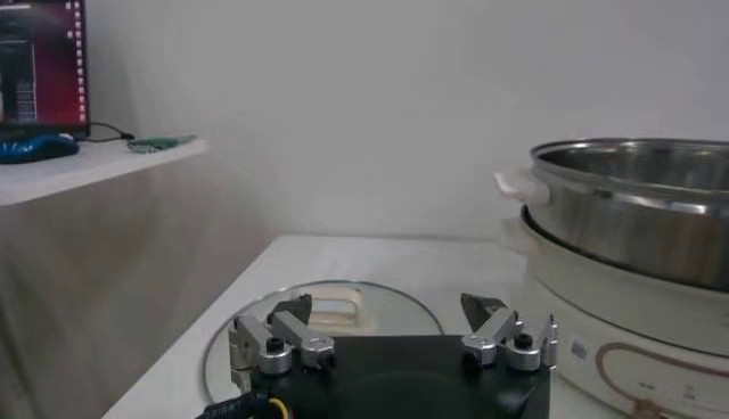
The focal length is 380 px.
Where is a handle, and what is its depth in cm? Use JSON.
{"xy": [519, 185], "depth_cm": 37.5}
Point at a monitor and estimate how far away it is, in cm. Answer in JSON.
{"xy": [43, 87], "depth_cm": 68.5}
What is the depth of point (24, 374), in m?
1.063
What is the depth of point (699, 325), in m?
0.275
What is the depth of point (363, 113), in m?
0.695
